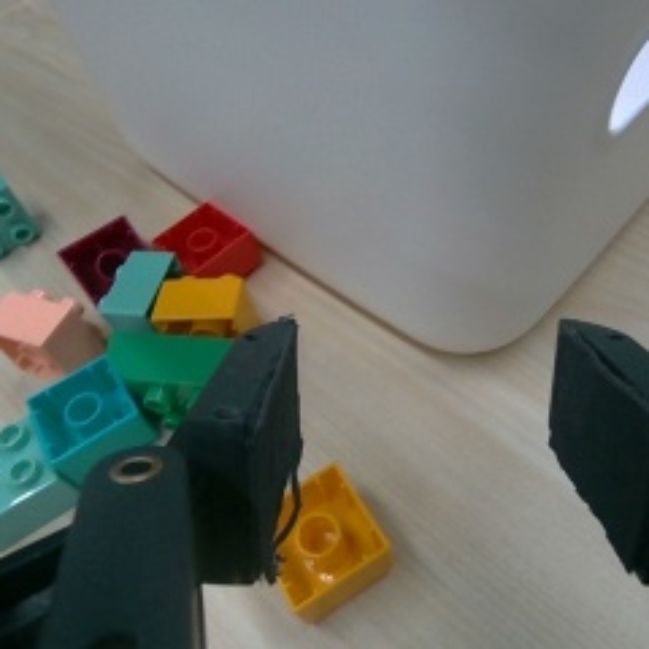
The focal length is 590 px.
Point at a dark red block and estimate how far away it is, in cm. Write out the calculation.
Location: (214, 244)
Edge pixels: (181, 222), (247, 273)
Size in the image = sqrt((247 - 181)^2 + (273 - 222)^2) = 83 px
Real size: about 3.7 cm
Depth = focal length * real size / size in the image = 590 * 3.7 / 83 = 26.3 cm
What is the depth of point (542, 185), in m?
0.156
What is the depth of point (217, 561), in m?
0.075
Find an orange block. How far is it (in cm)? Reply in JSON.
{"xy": [36, 328], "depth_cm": 21.6}
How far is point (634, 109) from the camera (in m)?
0.168
